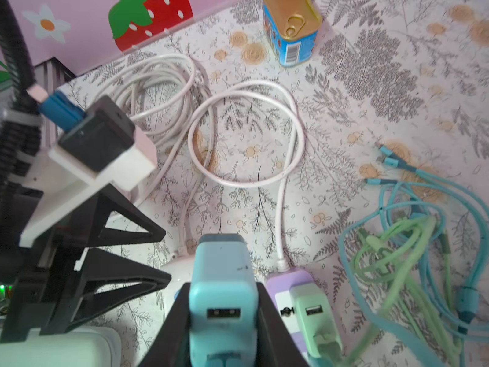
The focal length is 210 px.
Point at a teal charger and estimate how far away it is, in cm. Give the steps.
Position in the image: (224, 288)
Edge pixels: (189, 300), (258, 300)
Size in the image = 258 - 189 = 69 px
Real size: about 2.5 cm
Distance = focal length * real size / size in the image = 210 * 2.5 / 69 = 7.6 cm
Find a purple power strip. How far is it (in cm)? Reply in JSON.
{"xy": [281, 282], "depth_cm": 21.0}
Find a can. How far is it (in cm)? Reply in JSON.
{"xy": [293, 19], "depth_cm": 27.4}
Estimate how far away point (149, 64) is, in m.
0.338
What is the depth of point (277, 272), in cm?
23.1
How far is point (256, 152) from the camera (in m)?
0.284
